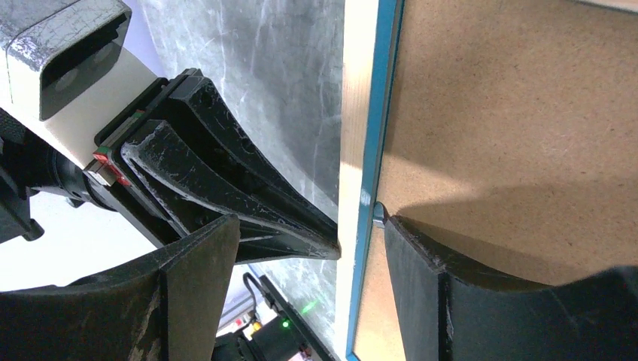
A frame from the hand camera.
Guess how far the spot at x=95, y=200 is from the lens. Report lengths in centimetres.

18.7 centimetres

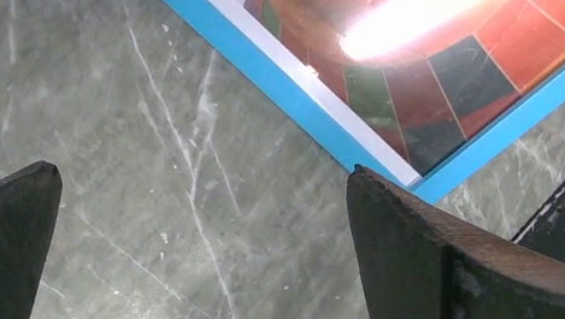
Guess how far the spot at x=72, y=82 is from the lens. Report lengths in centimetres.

32.6 centimetres

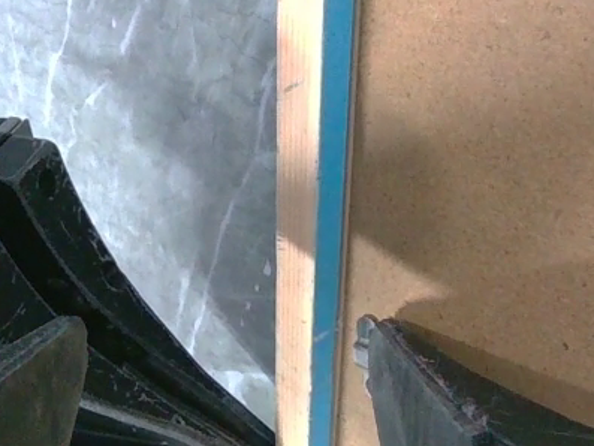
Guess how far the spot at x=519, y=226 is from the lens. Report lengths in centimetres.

12.0 centimetres

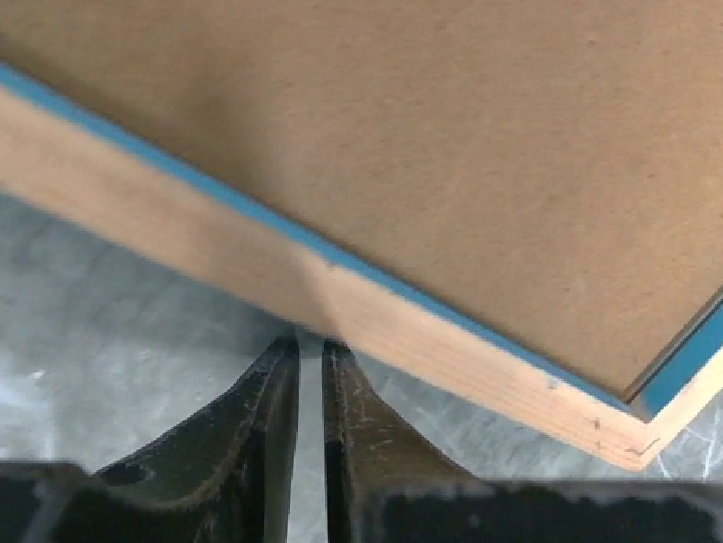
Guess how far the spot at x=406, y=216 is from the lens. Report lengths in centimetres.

13.3 centimetres

